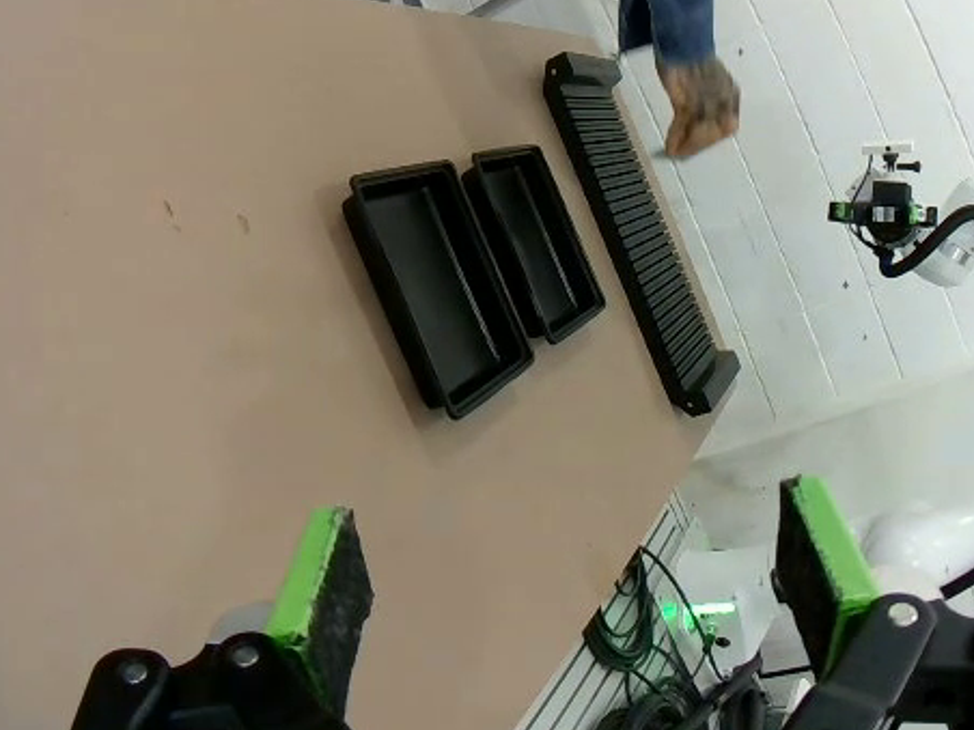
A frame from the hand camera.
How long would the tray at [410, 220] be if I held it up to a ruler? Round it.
around 0.19 meters
